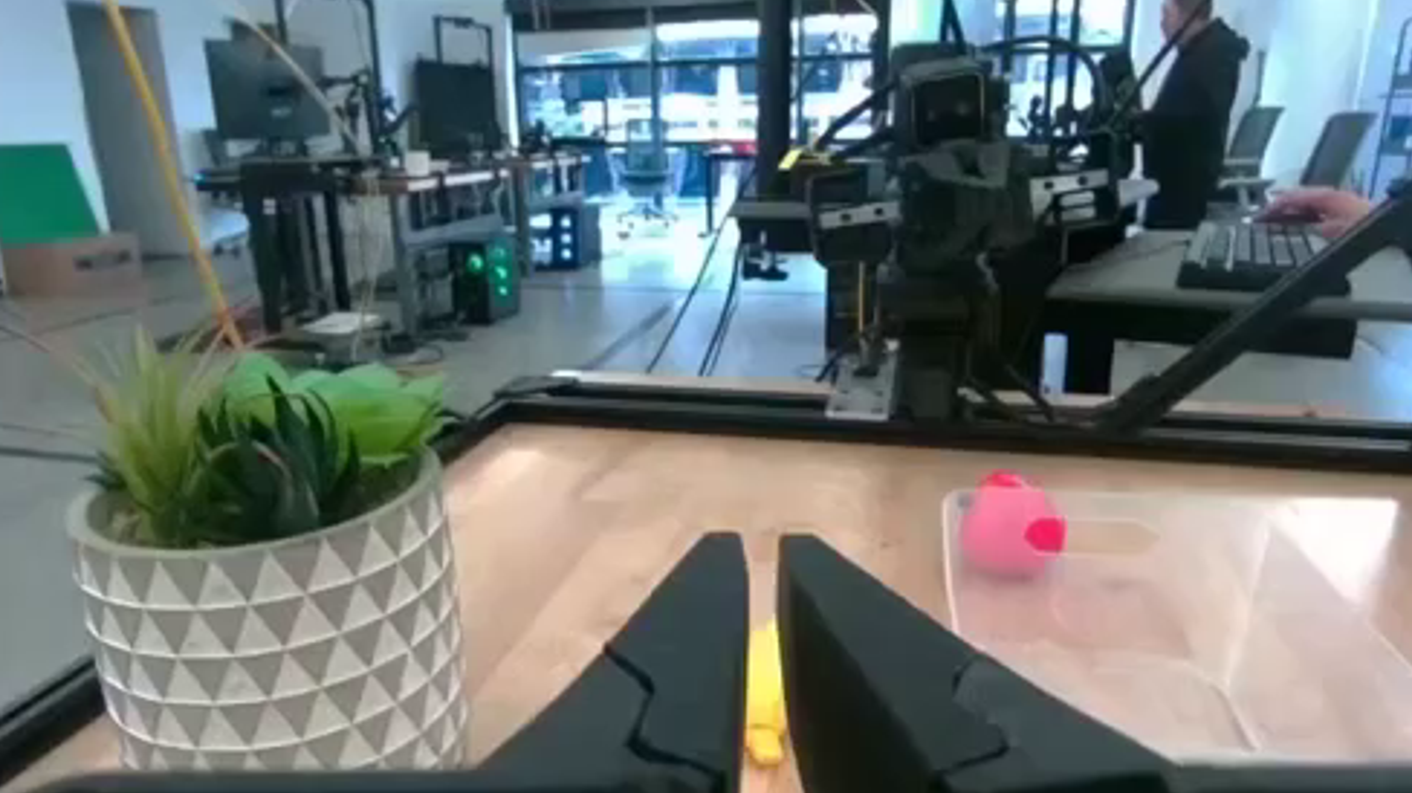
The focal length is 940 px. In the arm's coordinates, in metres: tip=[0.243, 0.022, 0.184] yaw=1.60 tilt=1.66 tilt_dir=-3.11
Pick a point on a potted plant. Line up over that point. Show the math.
Potted plant: pixel (258, 522)
Spot straight below the gripper: below the picture
Error right in the picture ≈ -0.150 m
Error up in the picture ≈ 0.183 m
Picture right, in the arm's axes = (cos(yaw), sin(yaw)) = (cos(1.60), sin(1.60)) = (-0.029, 1.000)
Picture up, in the arm's axes = (-sin(yaw), cos(yaw)) = (-1.000, -0.029)
Move = error right * picture right + error up * picture up = -0.150 * (-0.029, 1.000) + 0.183 * (-1.000, -0.029) = (-0.179, -0.155) m
Goal = tip + move = (0.243, 0.022) + (-0.179, -0.155) = (0.064, -0.133) m
Distance to move = sqrt((-0.179)^2 + (-0.155)^2) = 0.237 m
Already lined up (within 0.02 m)? 0.237 >= 0.02, so no
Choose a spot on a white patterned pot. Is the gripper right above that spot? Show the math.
White patterned pot: pixel (279, 646)
Spot straight below the gripper: below the picture
Error right in the picture ≈ -0.143 m
Error up in the picture ≈ 0.171 m
Picture right, in the arm's axes = (cos(yaw), sin(yaw)) = (cos(1.60), sin(1.60)) = (-0.029, 1.000)
Picture up, in the arm's axes = (-sin(yaw), cos(yaw)) = (-1.000, -0.029)
Move = error right * picture right + error up * picture up = -0.143 * (-0.029, 1.000) + 0.171 * (-1.000, -0.029) = (-0.167, -0.148) m
Goal = tip + move = (0.243, 0.022) + (-0.167, -0.148) = (0.076, -0.126) m
Distance to move = sqrt((-0.167)^2 + (-0.148)^2) = 0.223 m
Lined up (within 0.02 m)? 0.223 >= 0.02, so no
